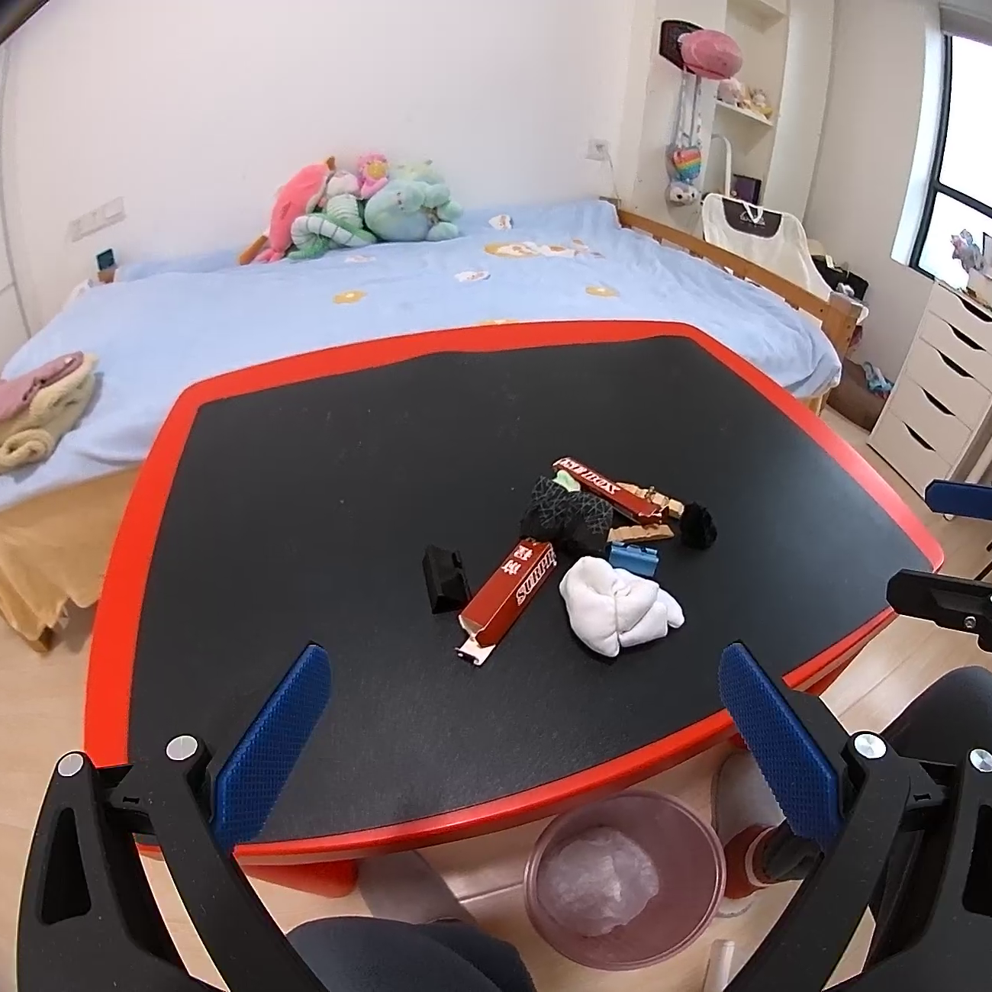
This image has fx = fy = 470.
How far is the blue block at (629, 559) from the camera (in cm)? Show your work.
Physical size ≈ 3.3 cm
Edge pixels: (609, 556), (657, 564)
Size in the image = √((657 - 609)² + (564 - 556)²) = 49 px
Distance = focal length · physical size / size in the image = 470 · 3.3 / 49 = 31.7 cm
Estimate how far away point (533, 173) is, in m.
1.358
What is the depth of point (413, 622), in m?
0.268
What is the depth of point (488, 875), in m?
0.509
